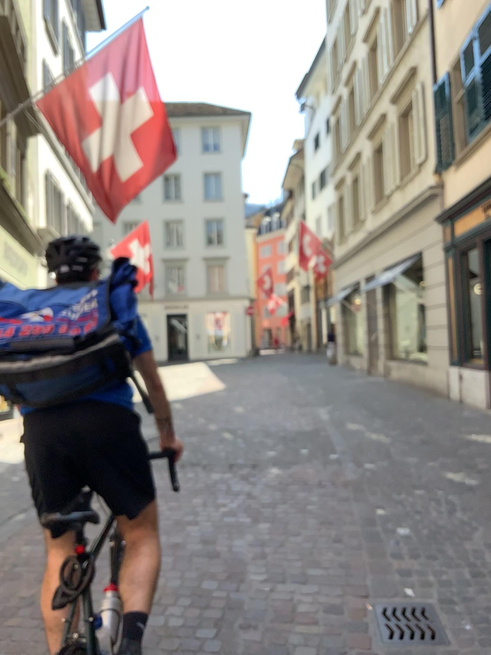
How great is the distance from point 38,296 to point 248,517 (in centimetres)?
286

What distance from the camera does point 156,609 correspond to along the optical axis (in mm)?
2893

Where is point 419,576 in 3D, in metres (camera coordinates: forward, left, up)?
(3.21, -1.00, -1.45)

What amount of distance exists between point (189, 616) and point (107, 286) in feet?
6.27

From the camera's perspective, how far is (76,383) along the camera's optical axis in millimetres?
1617

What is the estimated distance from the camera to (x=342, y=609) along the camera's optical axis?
287 cm

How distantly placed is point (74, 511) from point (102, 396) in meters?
0.34

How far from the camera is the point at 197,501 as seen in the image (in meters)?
4.56

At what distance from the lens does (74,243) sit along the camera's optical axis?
2.19 metres

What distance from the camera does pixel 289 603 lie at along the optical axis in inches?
115

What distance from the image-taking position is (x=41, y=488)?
67.4 inches

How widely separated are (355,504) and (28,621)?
100 inches

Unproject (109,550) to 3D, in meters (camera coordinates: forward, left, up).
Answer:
(1.64, 0.41, -0.67)

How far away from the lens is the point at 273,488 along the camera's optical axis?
4.84 meters

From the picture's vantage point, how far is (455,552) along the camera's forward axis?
3.50m

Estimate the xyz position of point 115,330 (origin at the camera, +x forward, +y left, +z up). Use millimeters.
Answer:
(1752, 417, -14)
